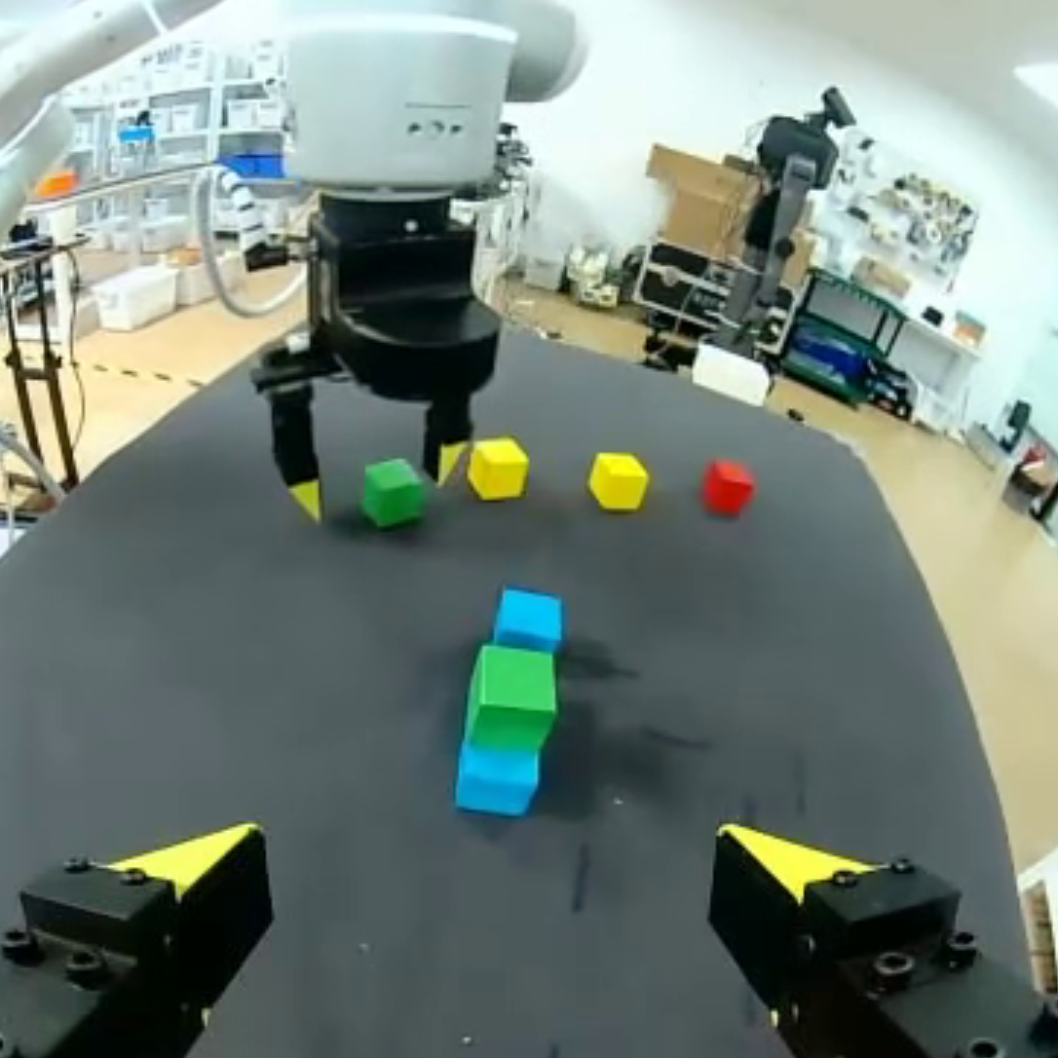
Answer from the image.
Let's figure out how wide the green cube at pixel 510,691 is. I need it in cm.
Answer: 3.2 cm
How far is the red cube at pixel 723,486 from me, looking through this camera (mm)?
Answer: 469 mm
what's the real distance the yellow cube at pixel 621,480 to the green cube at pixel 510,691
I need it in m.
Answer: 0.248 m
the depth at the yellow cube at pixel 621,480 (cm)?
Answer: 43.3 cm
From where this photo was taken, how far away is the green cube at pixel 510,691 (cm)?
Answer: 23.5 cm
